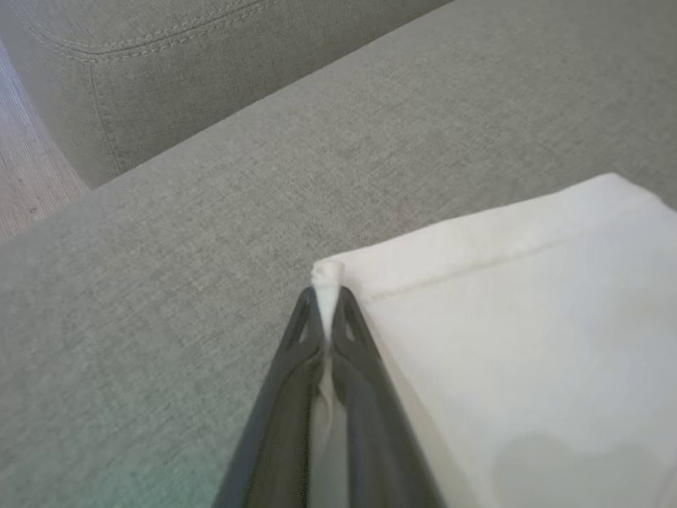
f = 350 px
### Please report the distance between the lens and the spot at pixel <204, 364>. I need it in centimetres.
Approx. 9.2 centimetres.

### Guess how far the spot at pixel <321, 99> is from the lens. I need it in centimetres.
Approx. 15.0 centimetres.

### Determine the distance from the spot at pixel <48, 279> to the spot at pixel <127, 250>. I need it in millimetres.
Approx. 28 millimetres.

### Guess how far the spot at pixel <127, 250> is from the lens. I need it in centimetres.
Approx. 11.3 centimetres.

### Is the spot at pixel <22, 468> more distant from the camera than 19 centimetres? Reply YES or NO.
NO.

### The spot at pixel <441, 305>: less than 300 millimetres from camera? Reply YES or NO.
YES.

